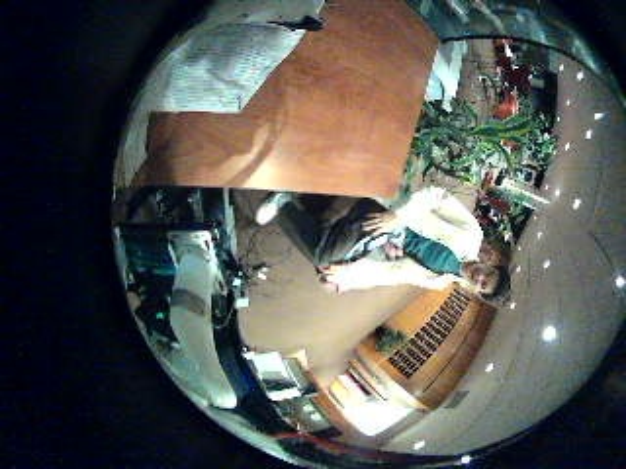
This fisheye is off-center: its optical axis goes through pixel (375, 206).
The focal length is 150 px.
Operator: Along the viewing direction, how far away is the point at (x=331, y=313), in cm? Return JSON.
Robot: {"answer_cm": 178.4}
Operator: Of the point at (x=425, y=278) and the point at (x=296, y=327), which has the smaller depth? Return JSON.
Robot: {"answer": "point at (x=425, y=278)"}
Operator: Please determine how far apart the point at (x=331, y=313) and the point at (x=396, y=174) are. Use cm. Return JSON.
Robot: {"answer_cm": 225.5}
Operator: The point at (x=392, y=243) and the point at (x=396, y=174): which one is nearer to the camera? Return JSON.
Robot: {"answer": "point at (x=396, y=174)"}
